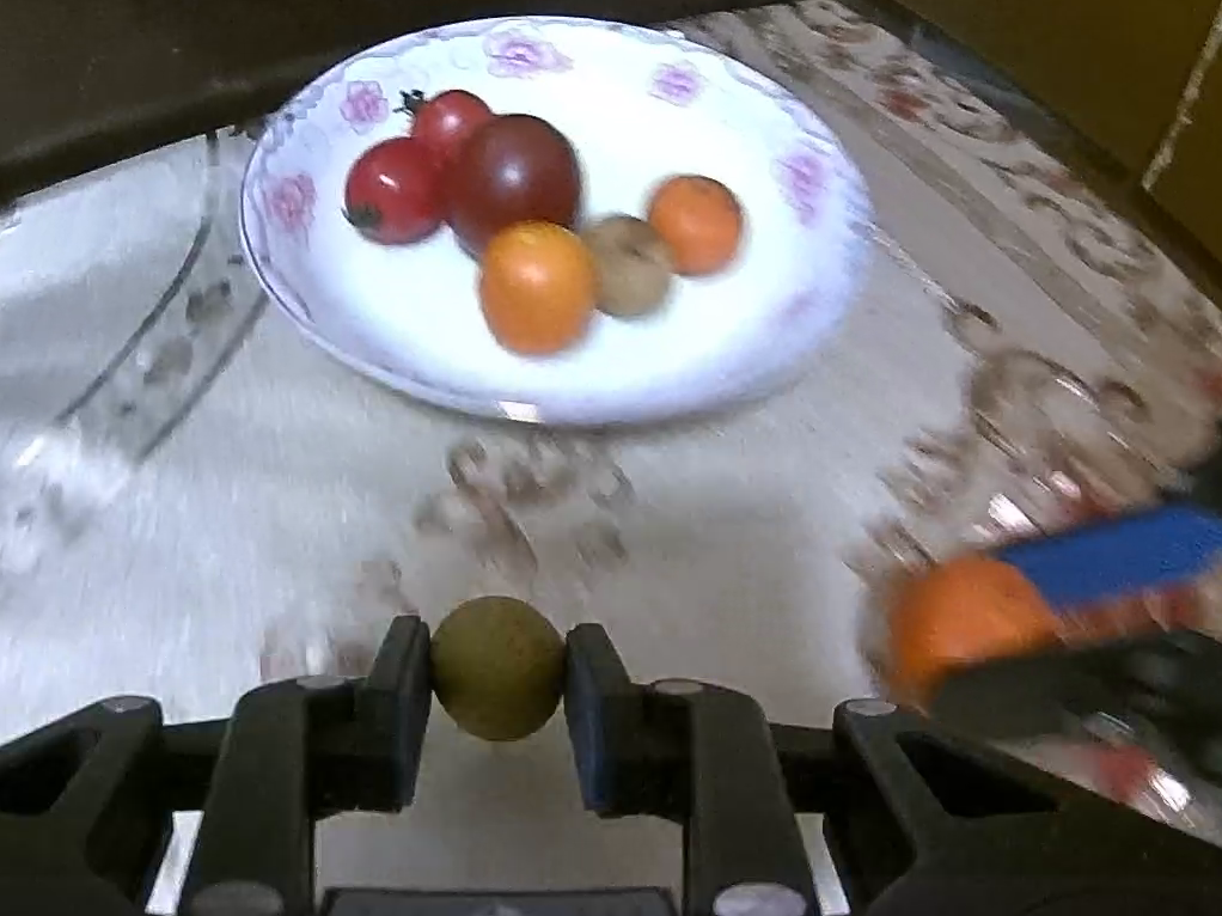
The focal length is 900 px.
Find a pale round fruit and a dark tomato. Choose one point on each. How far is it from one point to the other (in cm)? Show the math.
Pale round fruit: pixel (630, 254), depth ≈ 23.3 cm
Dark tomato: pixel (391, 200), depth ≈ 24.7 cm
Offset across the image ≈ 6.8 cm
Depth offset = 24.7 − 23.3 = 1.4 cm
Straight-line distance = √(offset across the image² + depth offset²) = √(6.8² + 1.4²) = 6.9 cm
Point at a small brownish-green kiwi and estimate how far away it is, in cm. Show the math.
Position in the image: (498, 653)
Edge pixels: (498, 596), (498, 740)
Span in the image = 740 − 596 = 144 px
Physical span ≈ 2.5 cm
Depth = focal length × physical span / span in the image = 900 × 2.5 / 144 = 15.6 cm
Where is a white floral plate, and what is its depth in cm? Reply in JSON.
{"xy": [643, 103], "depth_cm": 29.8}
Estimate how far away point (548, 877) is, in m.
0.16
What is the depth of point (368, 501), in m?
0.22
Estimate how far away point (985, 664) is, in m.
0.14
